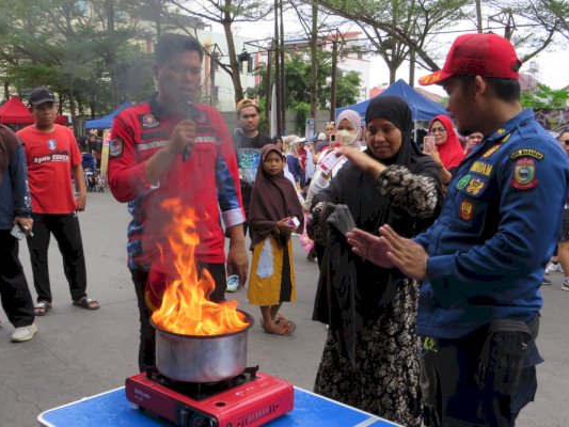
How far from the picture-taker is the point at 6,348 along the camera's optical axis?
4295 mm

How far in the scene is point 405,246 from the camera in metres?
1.82

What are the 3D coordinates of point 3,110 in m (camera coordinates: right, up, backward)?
(-12.08, 4.43, -24.69)

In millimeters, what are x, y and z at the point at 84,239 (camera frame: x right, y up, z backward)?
(-3071, -402, -8825)

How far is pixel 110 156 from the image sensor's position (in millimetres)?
2579

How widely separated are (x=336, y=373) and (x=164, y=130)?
54.0 inches

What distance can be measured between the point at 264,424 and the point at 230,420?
0.68 feet

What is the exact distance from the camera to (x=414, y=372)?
2686 millimetres

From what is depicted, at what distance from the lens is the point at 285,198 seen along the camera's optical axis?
5020mm

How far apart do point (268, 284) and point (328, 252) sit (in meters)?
2.27

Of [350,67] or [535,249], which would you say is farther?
[350,67]

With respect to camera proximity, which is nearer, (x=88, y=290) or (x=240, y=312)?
(x=240, y=312)

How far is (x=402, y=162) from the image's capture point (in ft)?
8.80

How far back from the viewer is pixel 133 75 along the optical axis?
2579 millimetres

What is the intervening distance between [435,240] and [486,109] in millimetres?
456

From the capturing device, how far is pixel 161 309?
2.07m

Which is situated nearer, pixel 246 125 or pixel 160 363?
pixel 160 363

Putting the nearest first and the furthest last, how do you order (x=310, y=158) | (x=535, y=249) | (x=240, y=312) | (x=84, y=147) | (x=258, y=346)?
1. (x=535, y=249)
2. (x=240, y=312)
3. (x=258, y=346)
4. (x=310, y=158)
5. (x=84, y=147)

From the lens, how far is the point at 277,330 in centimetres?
477

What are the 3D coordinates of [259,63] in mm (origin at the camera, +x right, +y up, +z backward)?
(-1530, 9342, -35749)

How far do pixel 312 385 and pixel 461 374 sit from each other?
2.09 m

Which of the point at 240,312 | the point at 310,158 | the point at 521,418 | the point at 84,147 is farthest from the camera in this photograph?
the point at 84,147

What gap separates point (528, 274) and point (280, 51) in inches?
735
